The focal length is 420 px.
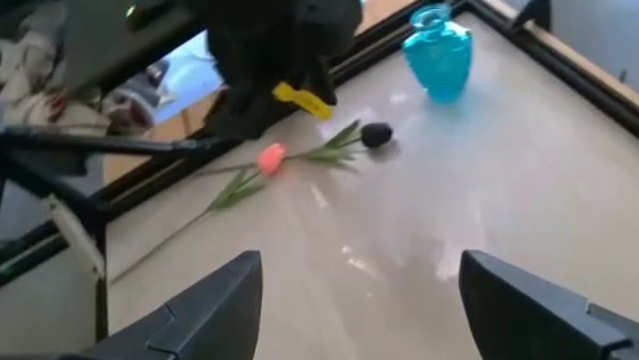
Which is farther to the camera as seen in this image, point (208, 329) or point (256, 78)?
point (256, 78)

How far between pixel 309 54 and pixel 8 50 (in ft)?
5.409

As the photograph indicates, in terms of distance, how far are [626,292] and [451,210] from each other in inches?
7.48

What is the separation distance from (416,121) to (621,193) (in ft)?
0.870

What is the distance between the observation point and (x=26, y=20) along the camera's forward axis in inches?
53.46

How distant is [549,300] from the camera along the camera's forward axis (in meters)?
0.074

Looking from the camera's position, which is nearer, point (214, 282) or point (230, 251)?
point (214, 282)

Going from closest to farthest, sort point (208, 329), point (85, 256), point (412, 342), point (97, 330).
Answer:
point (208, 329), point (412, 342), point (97, 330), point (85, 256)

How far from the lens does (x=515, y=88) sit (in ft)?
1.876

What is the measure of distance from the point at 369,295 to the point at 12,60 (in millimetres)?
1613

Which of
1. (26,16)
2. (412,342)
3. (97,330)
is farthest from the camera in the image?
(26,16)

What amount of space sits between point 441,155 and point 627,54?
56.77 inches

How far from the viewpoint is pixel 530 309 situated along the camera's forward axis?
0.243 feet

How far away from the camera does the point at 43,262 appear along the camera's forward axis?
75.4 cm

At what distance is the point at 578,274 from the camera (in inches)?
16.21

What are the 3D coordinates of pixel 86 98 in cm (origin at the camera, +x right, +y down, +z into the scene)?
(-55.3, -19.3, 102.2)

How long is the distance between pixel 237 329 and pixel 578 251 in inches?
17.52

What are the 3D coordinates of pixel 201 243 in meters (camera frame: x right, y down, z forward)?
(-0.175, 0.094, 0.631)

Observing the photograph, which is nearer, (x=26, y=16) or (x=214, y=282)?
(x=214, y=282)

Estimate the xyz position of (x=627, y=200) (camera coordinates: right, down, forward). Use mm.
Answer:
(325, 21, 433)

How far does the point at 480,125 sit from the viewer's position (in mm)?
560

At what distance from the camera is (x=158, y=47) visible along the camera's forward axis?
946 millimetres

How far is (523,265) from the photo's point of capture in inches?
17.20
